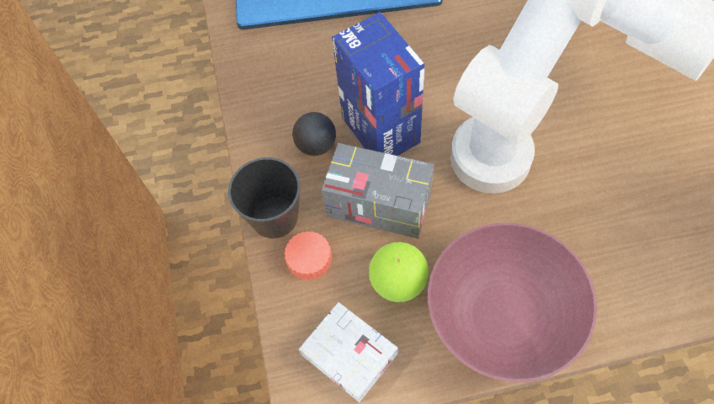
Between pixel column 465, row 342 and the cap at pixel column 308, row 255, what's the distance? 20.9 cm
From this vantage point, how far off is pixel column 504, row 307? 81.4 cm
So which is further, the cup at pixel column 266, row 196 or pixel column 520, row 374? the cup at pixel column 266, row 196
